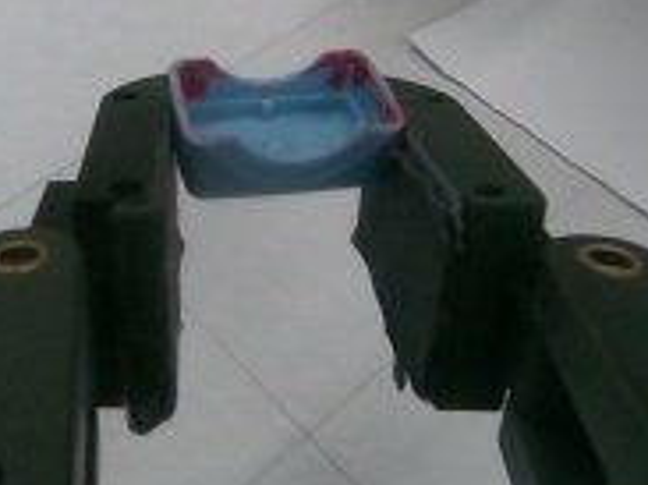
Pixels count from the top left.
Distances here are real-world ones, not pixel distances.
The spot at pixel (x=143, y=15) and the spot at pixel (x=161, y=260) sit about 17.2 cm from each other.
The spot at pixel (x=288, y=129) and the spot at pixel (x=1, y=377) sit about 4.1 cm from each other.
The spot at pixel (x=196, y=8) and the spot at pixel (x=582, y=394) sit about 19.3 cm from each other.
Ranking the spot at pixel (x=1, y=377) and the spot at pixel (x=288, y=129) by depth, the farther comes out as the spot at pixel (x=288, y=129).
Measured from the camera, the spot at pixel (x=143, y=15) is 22.8 cm away.
